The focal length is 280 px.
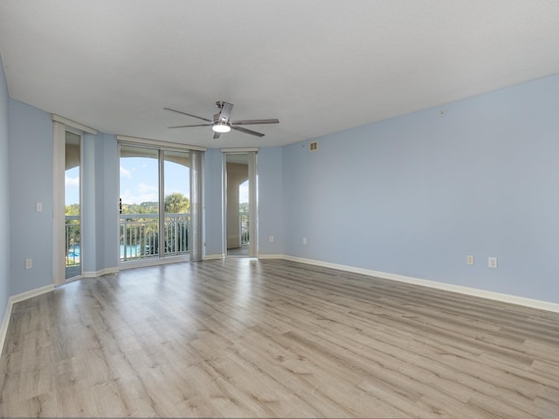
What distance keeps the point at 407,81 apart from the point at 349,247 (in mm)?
2839

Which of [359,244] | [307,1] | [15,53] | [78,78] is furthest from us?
[359,244]

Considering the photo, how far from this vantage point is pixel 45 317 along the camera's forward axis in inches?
113

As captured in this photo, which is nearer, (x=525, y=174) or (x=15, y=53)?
(x=15, y=53)

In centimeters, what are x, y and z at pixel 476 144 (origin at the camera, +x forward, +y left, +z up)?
(358, -248, 82)

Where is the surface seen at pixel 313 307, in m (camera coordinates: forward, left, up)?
(3.19, -0.39, -1.12)

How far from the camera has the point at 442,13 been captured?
205 centimetres

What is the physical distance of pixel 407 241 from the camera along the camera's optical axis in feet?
13.9

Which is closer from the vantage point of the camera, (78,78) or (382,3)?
(382,3)

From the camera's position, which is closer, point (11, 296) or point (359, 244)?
point (11, 296)

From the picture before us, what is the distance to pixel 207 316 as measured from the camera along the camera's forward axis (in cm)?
290

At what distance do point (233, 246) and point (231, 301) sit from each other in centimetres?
413

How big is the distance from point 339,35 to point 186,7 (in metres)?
1.18

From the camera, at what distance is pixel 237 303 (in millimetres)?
3310

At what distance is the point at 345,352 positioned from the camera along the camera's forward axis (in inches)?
86.0

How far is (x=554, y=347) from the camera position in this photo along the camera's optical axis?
2272 mm

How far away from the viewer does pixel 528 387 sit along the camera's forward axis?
1775mm

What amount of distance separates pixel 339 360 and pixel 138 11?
9.47 ft

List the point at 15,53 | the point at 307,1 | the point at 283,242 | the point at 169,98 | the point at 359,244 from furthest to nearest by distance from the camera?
1. the point at 283,242
2. the point at 359,244
3. the point at 169,98
4. the point at 15,53
5. the point at 307,1

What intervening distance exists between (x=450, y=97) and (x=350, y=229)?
244 centimetres

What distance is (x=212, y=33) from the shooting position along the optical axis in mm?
2196

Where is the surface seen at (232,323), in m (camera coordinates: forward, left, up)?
(2.73, 0.47, -1.12)

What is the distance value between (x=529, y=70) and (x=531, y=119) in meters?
0.57
